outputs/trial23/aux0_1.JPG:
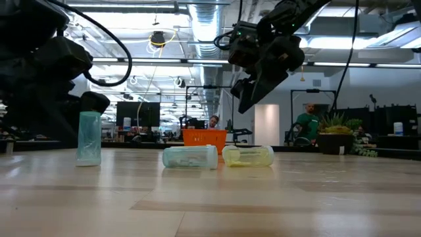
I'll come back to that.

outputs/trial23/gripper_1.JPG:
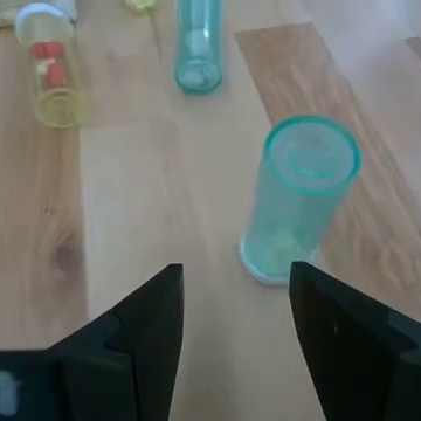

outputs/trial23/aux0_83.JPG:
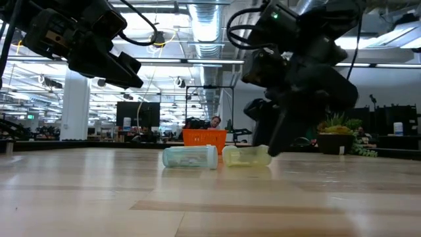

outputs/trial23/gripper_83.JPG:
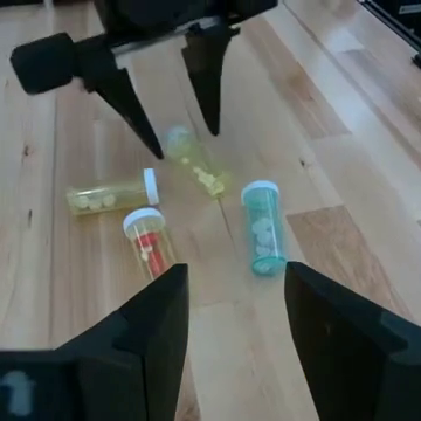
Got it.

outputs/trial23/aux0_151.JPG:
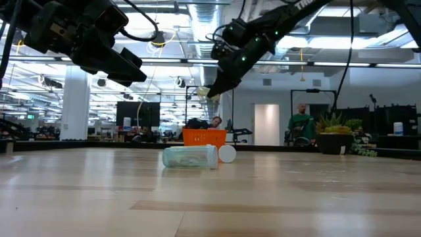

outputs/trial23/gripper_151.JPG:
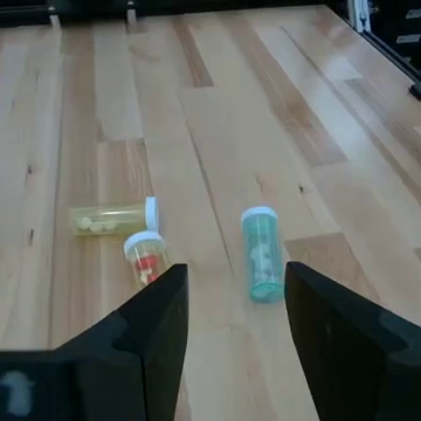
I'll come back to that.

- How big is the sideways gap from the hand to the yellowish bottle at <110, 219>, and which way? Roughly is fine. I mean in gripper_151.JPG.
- Approximately 3 inches left.
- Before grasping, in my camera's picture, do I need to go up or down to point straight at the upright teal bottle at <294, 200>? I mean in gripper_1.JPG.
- Up.
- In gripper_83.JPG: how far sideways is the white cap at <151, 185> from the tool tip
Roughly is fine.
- For the white cap at <151, 185>: 2 inches left.
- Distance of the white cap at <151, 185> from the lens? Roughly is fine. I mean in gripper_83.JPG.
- Somewhere near 10 inches.
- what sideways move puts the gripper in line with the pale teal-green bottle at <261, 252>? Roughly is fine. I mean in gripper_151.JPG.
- It comes to 1 inch right.
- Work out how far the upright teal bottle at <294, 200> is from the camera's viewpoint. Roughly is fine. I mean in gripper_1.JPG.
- It's roughly 4 inches from the lens.
